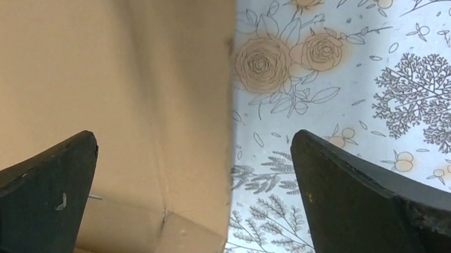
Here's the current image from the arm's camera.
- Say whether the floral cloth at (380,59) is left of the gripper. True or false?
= false
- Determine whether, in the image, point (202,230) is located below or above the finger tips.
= below
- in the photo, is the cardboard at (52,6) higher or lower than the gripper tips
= higher
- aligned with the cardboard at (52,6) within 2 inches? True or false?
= false
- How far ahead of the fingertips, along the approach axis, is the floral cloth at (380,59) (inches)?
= 3.2
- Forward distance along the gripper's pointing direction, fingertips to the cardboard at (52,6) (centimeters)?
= 12.5
